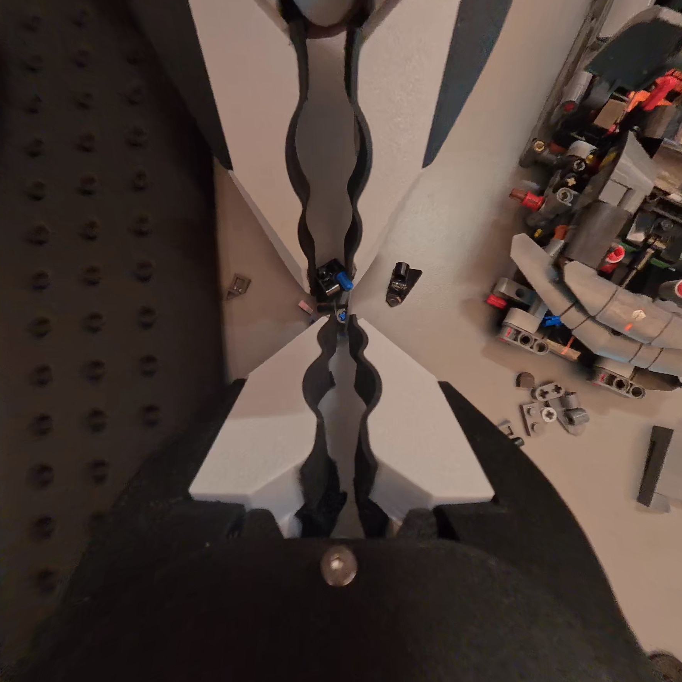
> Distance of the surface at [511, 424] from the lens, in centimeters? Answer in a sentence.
In this image, the depth of the surface at [511, 424] is roughly 15.6 centimeters.
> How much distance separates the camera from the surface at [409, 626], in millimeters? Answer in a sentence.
The camera sees the surface at [409, 626] at a depth of 42 millimeters.
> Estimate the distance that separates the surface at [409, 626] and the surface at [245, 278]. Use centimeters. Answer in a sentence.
In the real scene, the surface at [409, 626] and the surface at [245, 278] are separated by 15.3 centimeters, point to point.
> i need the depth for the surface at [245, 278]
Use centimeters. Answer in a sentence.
The distance between the lens and the surface at [245, 278] is 16.3 centimeters.
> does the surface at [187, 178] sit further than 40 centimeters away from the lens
no
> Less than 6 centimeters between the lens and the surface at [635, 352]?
no
